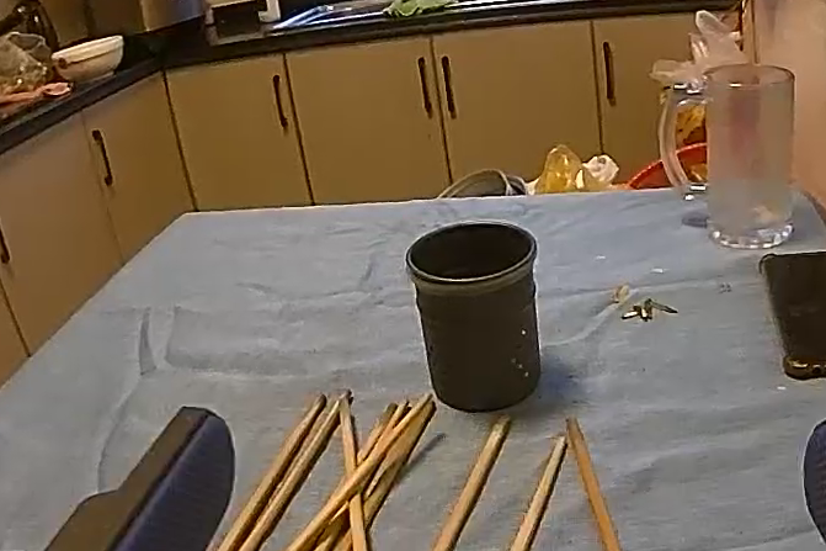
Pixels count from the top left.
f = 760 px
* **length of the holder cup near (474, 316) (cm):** 12.6
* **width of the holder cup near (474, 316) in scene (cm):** 7.2
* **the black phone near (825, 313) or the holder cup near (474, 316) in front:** holder cup
